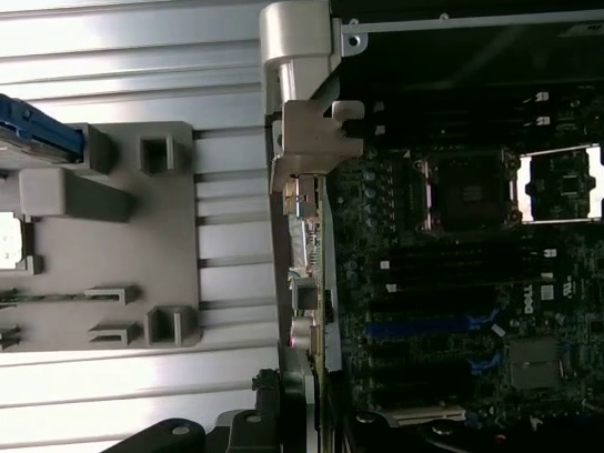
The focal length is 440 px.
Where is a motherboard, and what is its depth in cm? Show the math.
Location: (480, 210)
Edges: (479, 92), (485, 425)
Size in the image = √((485 - 479)² + (425 - 92)²) = 333 px
Real size ≈ 30.3 cm
Distance = focal length · real size / size in the image = 440 · 30.3 / 333 = 40.0 cm
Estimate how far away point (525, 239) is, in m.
0.39
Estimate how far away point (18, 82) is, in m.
0.40
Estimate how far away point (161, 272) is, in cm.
40.4
